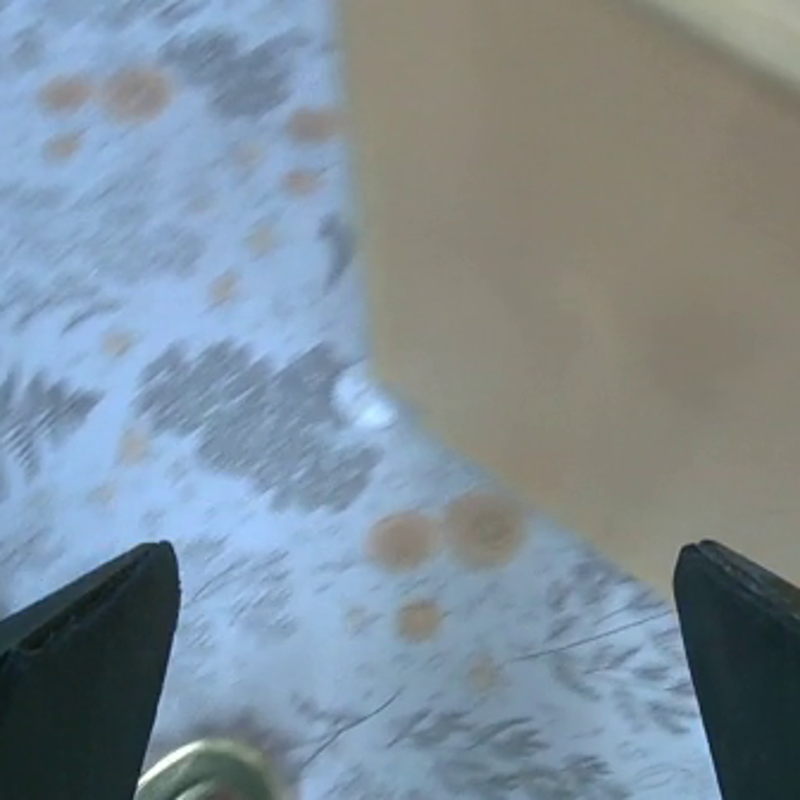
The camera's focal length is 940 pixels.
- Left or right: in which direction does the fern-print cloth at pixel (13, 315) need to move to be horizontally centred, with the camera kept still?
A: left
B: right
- B
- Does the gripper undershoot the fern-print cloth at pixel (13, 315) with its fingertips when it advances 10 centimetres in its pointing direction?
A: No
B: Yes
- B
